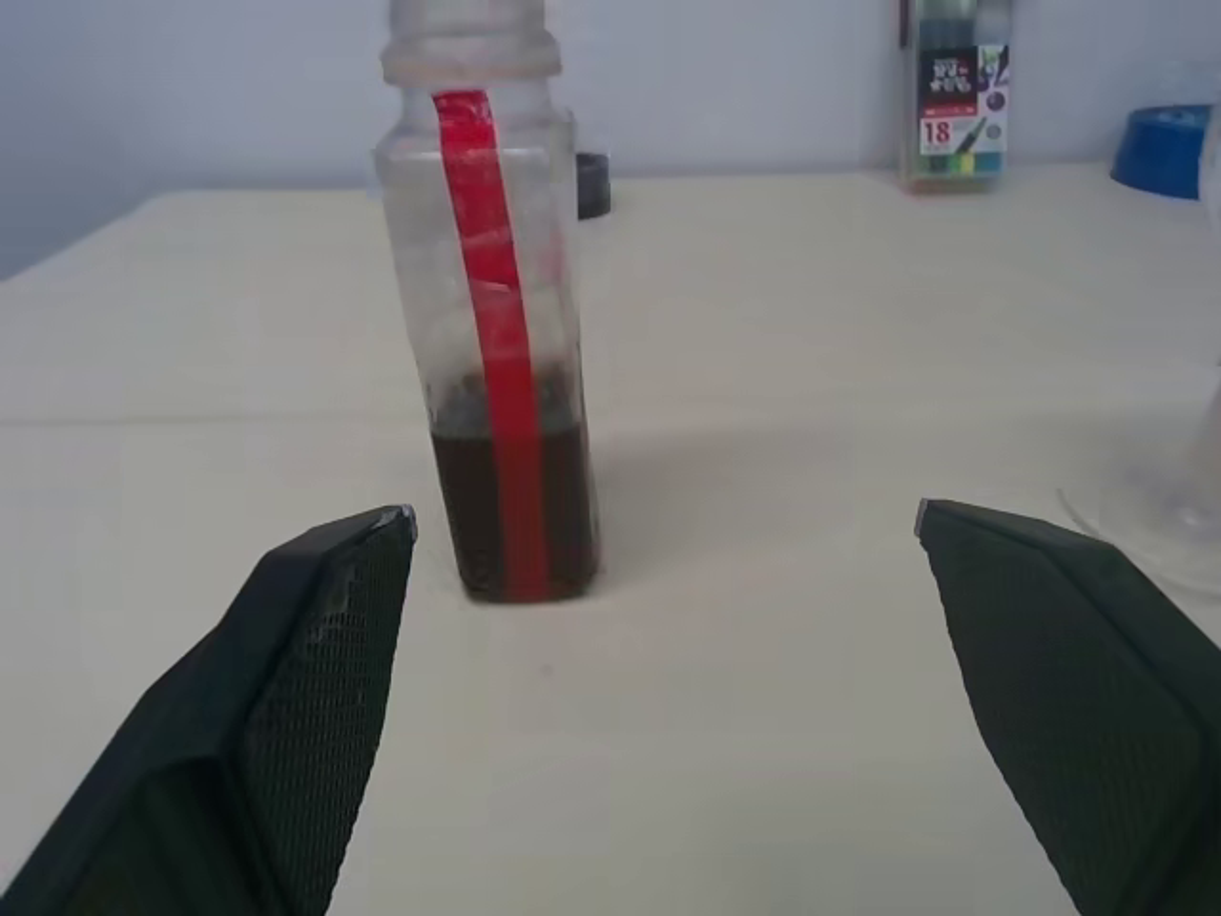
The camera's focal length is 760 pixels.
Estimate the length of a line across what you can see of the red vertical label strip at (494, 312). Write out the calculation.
Physical size: about 14.1 cm
Edge pixels: (462, 91), (537, 599)
Size in pixels = sqrt((537 - 462)^2 + (599 - 91)^2) = 514 px
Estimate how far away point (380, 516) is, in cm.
9.3
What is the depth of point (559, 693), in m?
0.21
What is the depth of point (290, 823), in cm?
6.4
